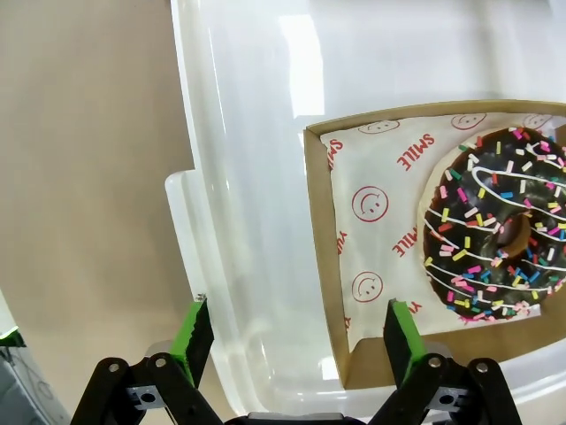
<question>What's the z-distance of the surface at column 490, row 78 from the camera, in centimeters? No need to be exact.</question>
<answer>13 cm</answer>
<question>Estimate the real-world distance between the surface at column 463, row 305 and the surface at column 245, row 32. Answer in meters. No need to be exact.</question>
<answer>0.17 m</answer>
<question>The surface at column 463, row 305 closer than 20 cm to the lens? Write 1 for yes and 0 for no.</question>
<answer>1</answer>
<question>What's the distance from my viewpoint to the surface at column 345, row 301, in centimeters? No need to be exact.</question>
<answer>17 cm</answer>
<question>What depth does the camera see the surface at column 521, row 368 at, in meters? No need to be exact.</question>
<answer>0.17 m</answer>
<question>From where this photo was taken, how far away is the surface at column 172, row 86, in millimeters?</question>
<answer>161 mm</answer>
